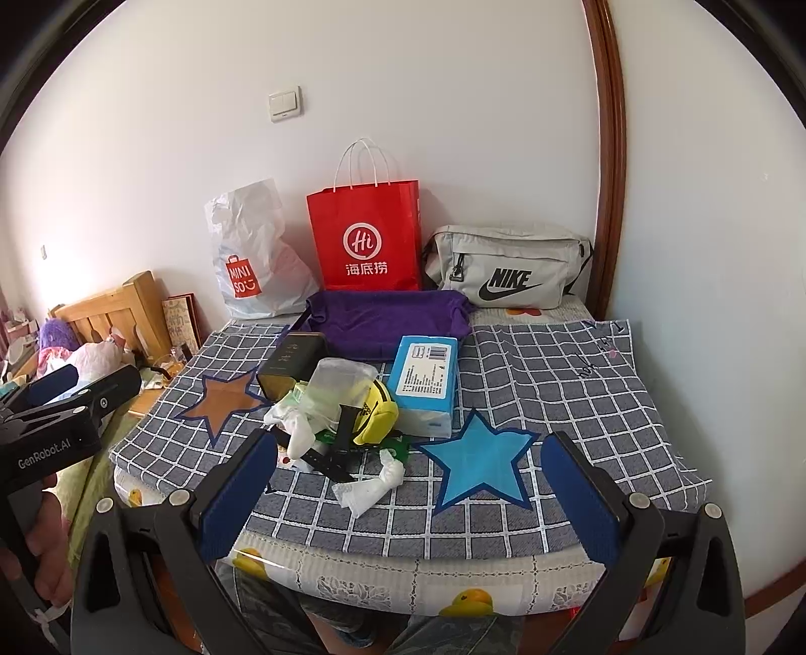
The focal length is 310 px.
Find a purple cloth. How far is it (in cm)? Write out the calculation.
Position in the image: (365, 326)
Edge pixels: (300, 326), (469, 325)
Size in pixels = √((469 - 300)² + (326 - 325)²) = 169 px
Physical size ≈ 34.0 cm
Depth = focal length × physical size / size in pixels = 310 × 34.0 / 169 = 62.4 cm
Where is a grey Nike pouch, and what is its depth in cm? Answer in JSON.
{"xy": [499, 267], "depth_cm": 62.8}
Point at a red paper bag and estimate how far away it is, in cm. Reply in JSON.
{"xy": [367, 237], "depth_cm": 63.6}
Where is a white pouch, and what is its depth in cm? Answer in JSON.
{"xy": [264, 280], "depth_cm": 62.0}
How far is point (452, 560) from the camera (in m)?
0.260
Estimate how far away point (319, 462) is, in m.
0.348
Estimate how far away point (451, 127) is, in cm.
59.2
